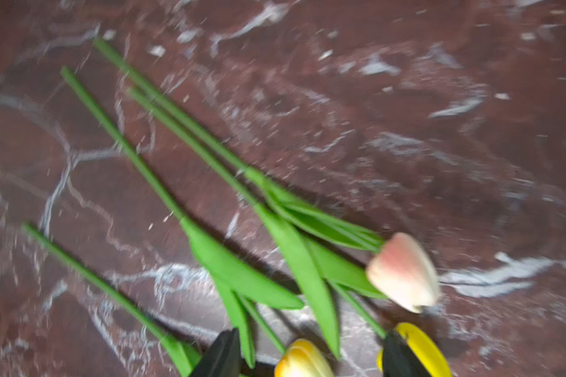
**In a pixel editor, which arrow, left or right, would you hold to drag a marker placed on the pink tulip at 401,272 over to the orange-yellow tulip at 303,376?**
left

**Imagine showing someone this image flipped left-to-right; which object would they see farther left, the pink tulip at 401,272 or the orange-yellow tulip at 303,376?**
the pink tulip

